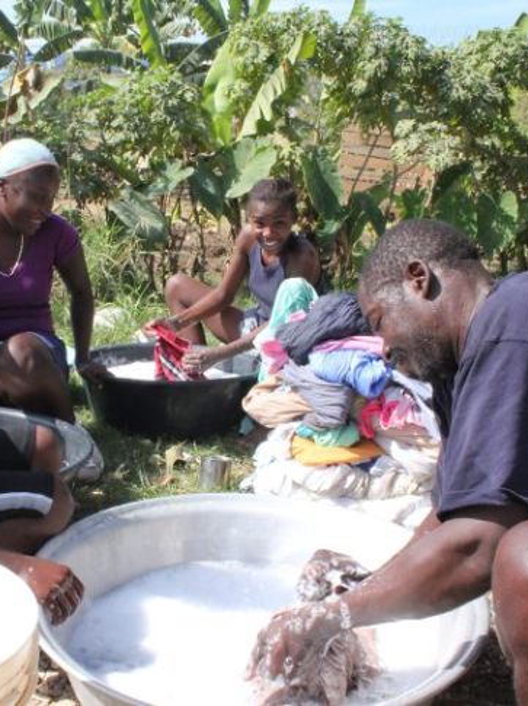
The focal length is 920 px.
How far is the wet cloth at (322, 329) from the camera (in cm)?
275.4
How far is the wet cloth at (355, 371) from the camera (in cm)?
260.4
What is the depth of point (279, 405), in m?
2.939
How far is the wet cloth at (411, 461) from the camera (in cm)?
262.3
